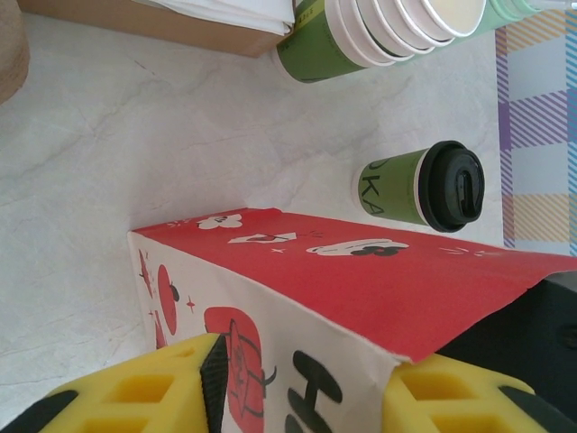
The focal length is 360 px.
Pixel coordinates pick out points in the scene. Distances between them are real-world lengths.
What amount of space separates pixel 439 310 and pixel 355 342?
0.077 ft

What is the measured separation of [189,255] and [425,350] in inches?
4.39

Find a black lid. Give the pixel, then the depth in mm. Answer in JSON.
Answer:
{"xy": [453, 186], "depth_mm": 324}

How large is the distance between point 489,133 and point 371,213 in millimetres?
342

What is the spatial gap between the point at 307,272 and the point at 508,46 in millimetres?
754

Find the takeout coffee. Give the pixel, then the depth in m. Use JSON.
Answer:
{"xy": [392, 189], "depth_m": 0.354}

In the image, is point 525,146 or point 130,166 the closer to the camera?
point 130,166

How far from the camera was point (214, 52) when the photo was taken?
31.7 cm

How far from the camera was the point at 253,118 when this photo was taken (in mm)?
343

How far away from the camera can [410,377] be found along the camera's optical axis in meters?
0.068

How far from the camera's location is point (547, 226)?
644mm

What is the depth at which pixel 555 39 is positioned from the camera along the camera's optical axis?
59.3 centimetres

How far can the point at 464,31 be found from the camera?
233 mm

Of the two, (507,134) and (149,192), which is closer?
(149,192)

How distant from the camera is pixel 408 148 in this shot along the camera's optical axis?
476 mm

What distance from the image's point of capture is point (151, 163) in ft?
0.954

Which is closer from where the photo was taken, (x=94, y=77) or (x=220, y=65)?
(x=94, y=77)

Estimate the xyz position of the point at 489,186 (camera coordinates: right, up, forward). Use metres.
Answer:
(0.355, 0.054, 0.604)

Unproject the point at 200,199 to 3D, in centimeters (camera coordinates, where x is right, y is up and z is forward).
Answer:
(-7.4, 1.6, 31.5)
